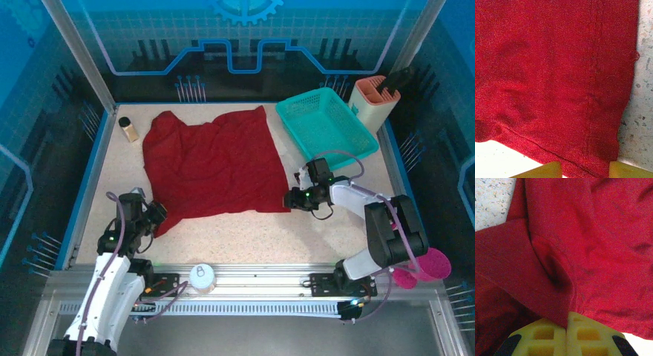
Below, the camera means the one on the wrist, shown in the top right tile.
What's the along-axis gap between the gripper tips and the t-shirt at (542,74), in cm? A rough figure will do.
It's 4 centimetres.
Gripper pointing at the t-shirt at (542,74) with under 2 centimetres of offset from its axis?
no
